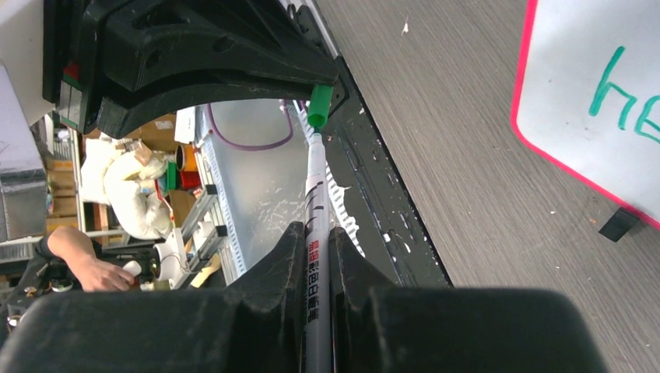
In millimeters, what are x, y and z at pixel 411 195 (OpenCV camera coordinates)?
(106, 6, 417)

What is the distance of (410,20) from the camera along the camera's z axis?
40.8 centimetres

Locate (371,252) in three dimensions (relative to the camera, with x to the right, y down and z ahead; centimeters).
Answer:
(6.3, 8.5, 46.6)

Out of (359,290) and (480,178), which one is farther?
(480,178)

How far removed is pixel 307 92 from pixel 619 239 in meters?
0.274

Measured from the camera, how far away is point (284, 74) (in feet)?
0.562

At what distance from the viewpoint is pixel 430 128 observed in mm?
394

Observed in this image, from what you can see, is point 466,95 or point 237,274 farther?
point 237,274

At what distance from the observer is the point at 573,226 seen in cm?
28.9

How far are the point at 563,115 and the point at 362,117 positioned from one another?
268 millimetres

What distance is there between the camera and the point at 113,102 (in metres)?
0.122

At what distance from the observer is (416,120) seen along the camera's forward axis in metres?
0.407

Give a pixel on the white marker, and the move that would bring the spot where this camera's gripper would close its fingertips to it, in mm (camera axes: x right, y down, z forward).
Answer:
(317, 193), offset (-1, -17, -6)

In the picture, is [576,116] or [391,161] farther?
[391,161]

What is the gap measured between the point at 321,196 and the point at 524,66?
19.6cm

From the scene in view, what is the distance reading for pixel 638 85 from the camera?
0.181m

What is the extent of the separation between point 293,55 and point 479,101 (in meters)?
0.249

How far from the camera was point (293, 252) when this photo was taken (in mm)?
105
